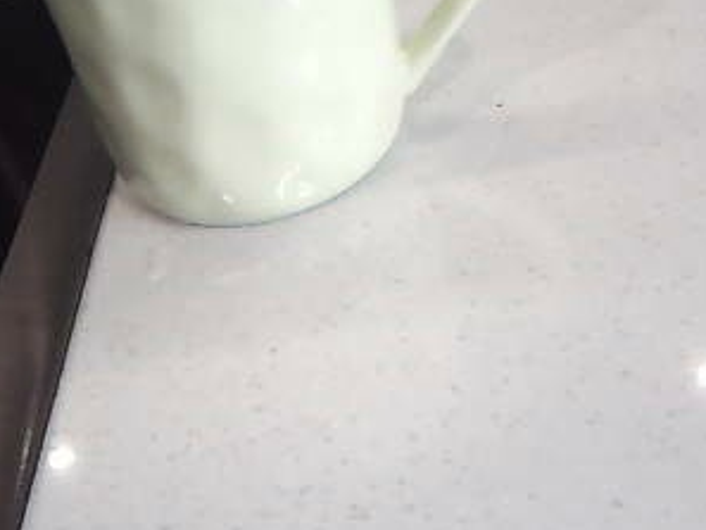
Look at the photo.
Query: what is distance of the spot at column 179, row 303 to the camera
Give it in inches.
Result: About 10.4 inches
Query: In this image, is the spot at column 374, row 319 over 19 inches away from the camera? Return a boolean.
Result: False
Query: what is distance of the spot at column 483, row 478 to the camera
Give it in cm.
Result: About 20.6 centimeters
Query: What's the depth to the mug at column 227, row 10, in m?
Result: About 0.242 meters
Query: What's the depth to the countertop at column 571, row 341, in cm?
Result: About 22.9 centimeters
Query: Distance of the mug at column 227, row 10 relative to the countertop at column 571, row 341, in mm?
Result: About 105 millimeters
